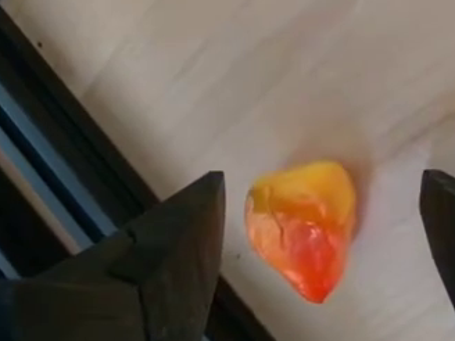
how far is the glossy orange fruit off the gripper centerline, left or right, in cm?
Left by 0.5 cm.
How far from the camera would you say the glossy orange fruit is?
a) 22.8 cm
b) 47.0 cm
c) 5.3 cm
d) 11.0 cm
d
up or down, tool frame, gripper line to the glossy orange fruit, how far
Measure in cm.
Down by 0.3 cm.
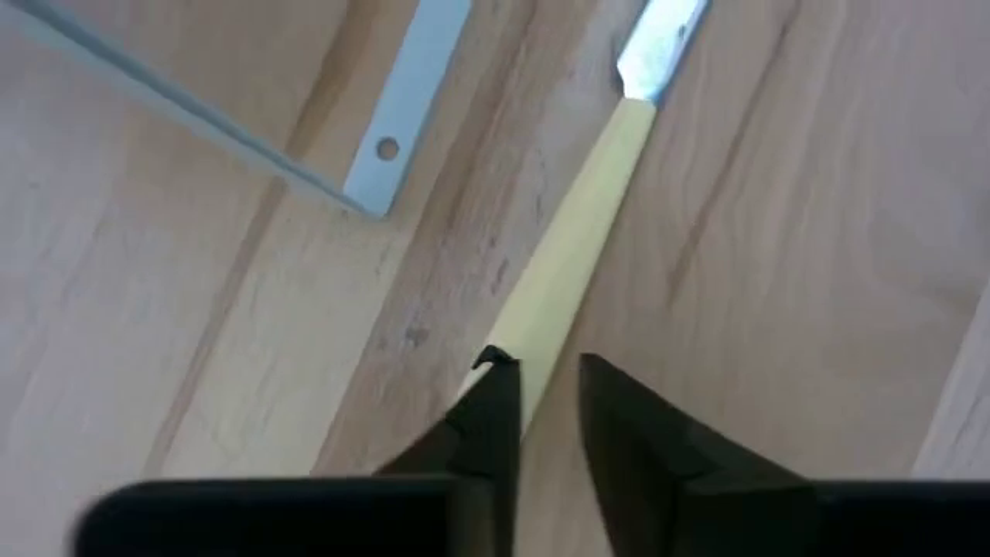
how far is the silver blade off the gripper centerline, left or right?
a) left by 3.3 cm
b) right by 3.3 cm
b
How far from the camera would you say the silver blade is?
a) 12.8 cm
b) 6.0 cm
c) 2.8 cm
a
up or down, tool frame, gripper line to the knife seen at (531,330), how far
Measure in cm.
Up by 0.4 cm.
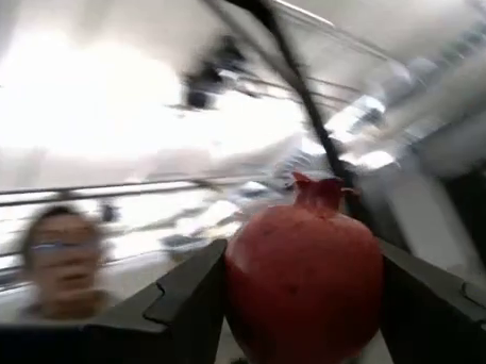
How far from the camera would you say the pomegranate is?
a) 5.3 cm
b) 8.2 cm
b
